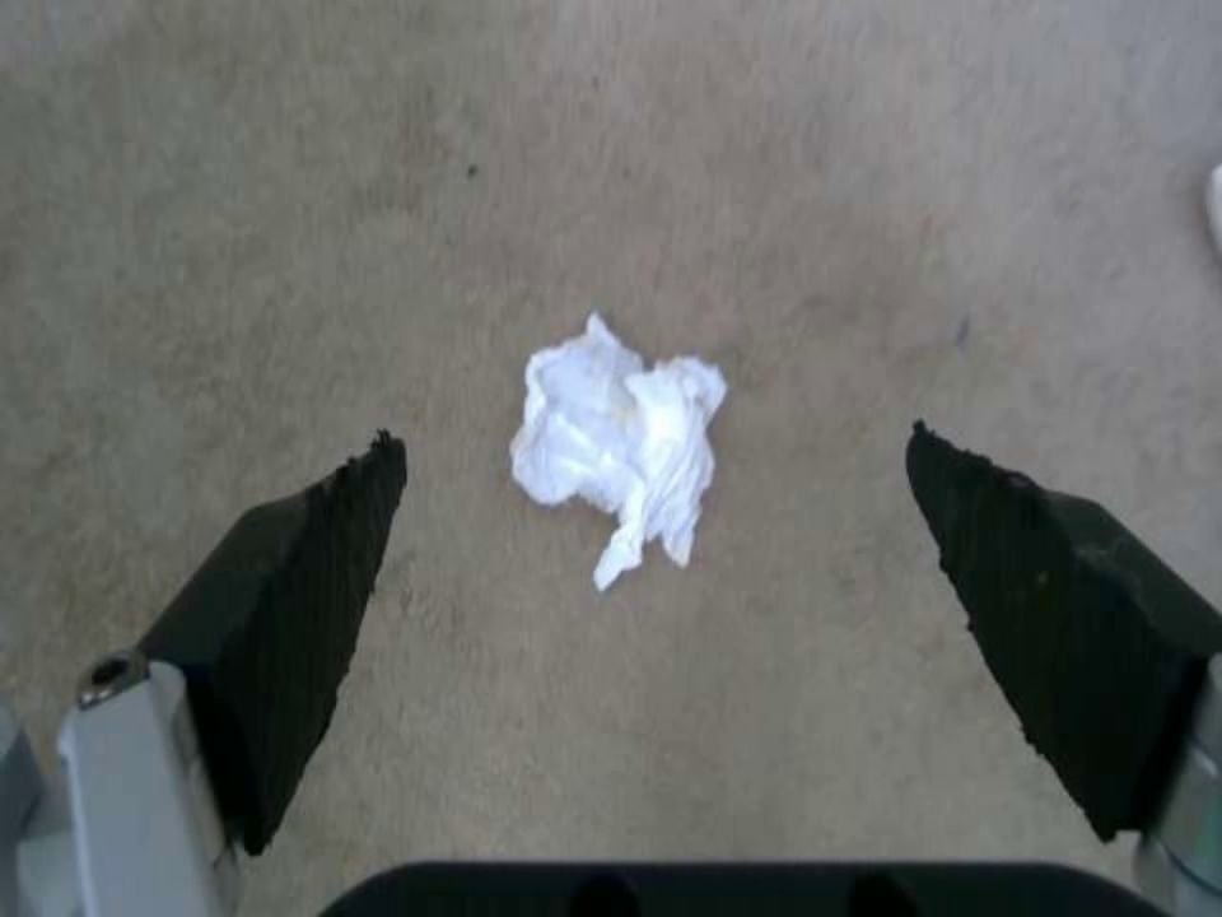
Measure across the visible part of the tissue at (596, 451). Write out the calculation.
Real span ≈ 10.2 cm
Edges: (516, 435), (712, 475)
Apparent span = √((712 − 516)² + (475 − 435)²) = 200 px
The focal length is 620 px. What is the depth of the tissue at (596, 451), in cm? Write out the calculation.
Distance from the camera = focal length × real span ÷ apparent span = 620 × 10.2 ÷ 200 = 31.6 cm
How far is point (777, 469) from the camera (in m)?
0.34
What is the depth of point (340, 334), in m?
0.35
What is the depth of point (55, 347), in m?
0.34
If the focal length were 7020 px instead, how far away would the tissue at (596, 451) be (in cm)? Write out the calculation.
Distance from the camera = focal length × real span ÷ apparent span = 7020 × 10.2 ÷ 200 = 358.0 cm
